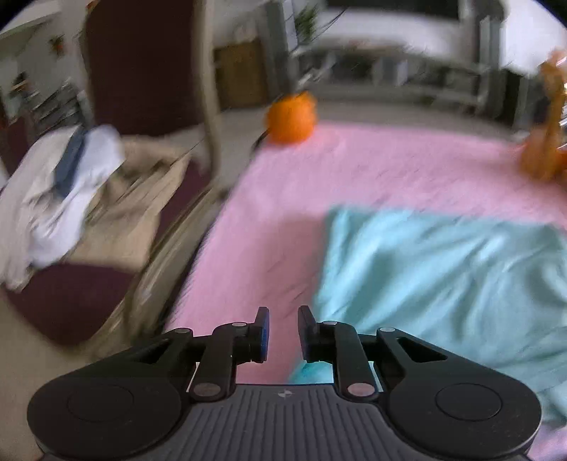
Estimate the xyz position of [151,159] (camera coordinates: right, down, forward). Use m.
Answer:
(-0.198, -0.134, 0.335)

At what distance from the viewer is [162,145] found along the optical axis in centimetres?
33.5

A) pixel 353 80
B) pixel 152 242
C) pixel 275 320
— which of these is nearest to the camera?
pixel 275 320

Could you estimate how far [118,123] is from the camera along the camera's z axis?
0.434 meters

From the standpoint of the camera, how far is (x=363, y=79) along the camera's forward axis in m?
1.812

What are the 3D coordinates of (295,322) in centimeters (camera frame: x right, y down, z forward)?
(0.8, 6.3, 22.8)

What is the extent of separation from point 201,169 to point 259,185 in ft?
0.353

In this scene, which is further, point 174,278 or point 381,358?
point 174,278

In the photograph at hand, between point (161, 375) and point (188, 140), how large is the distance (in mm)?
463

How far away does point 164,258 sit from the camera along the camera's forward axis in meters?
0.291

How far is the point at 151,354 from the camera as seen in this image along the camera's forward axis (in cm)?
7.6

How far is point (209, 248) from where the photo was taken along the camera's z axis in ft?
1.013

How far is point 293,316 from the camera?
23.2cm

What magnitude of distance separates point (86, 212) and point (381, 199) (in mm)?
385

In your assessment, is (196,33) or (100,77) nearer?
(196,33)

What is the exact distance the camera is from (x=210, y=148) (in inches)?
16.84

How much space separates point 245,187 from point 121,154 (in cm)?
19.4

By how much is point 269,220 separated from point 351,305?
0.520 ft

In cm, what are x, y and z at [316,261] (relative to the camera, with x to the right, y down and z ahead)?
(3.1, 1.1, 27.4)

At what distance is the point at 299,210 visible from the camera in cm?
33.8

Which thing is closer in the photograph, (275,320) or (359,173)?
(275,320)

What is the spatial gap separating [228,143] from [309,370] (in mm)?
1633

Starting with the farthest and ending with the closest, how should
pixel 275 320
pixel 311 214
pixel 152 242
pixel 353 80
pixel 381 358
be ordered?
pixel 353 80 → pixel 311 214 → pixel 152 242 → pixel 275 320 → pixel 381 358
